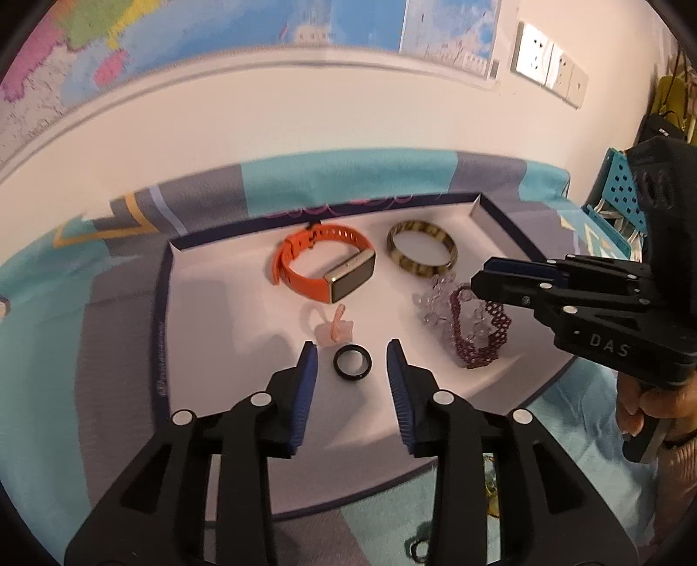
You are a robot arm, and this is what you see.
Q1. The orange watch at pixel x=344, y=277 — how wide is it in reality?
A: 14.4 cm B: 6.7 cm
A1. B

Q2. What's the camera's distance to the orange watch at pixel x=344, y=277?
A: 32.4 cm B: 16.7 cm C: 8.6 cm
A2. B

